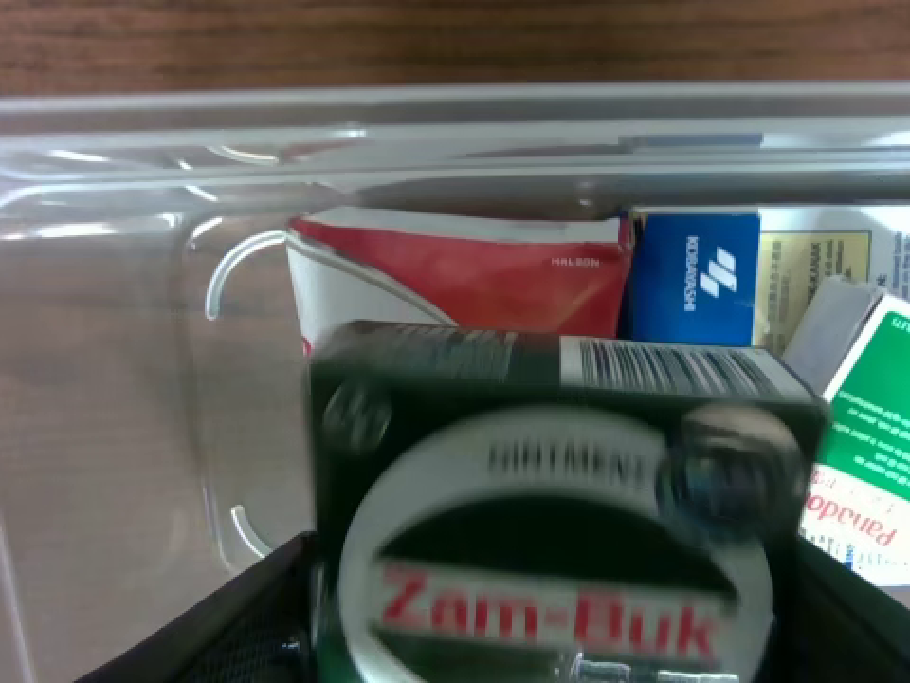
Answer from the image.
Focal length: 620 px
In the tool frame, the up-or-down offset from the tool line to the green Zam-Buk box at pixel (562, 475) is twenty-seven millimetres up.
The container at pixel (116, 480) sits one hundred forty-one millimetres from the gripper's fingertips.
Compared with the fingertips, the green Zam-Buk box at pixel (562, 475) sits off to the side by four millimetres to the right.
